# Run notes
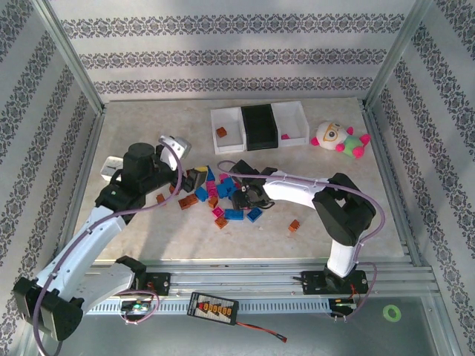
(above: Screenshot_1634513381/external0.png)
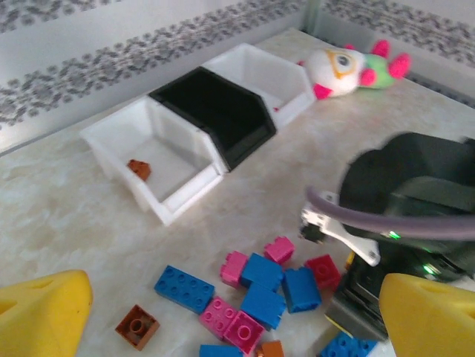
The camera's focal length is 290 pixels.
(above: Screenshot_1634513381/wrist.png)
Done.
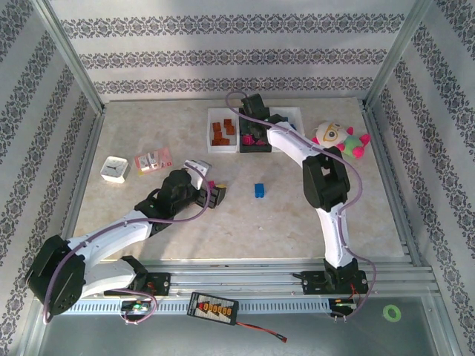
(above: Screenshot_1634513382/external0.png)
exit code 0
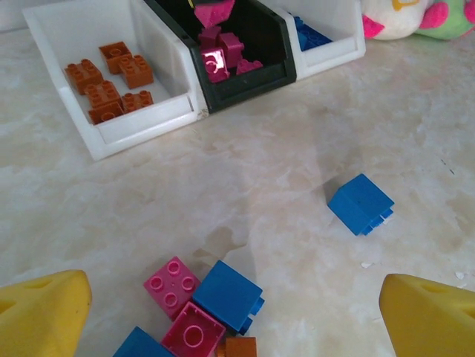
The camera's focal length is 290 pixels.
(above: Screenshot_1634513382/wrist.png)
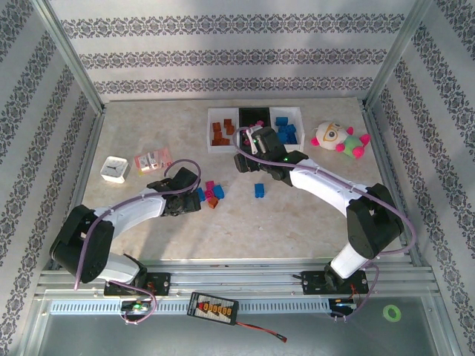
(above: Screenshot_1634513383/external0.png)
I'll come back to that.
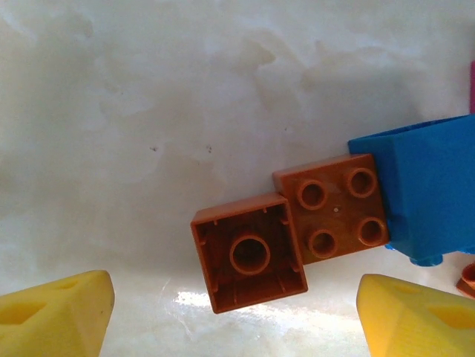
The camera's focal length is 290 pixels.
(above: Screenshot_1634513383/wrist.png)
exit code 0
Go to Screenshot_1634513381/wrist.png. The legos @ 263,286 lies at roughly 0.323 meters from the camera.
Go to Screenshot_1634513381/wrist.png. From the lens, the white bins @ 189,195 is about 0.397 meters away.
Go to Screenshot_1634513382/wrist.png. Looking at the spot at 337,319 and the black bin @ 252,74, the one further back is the black bin @ 252,74.
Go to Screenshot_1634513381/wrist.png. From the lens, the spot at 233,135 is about 0.517 meters away.
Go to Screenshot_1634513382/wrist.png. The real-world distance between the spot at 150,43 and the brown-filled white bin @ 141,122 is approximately 0.124 meters.
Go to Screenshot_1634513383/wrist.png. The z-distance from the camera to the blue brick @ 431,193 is 0.084 meters.
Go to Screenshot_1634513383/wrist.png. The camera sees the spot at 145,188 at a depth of 0.114 meters.
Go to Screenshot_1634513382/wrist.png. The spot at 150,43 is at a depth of 0.340 meters.
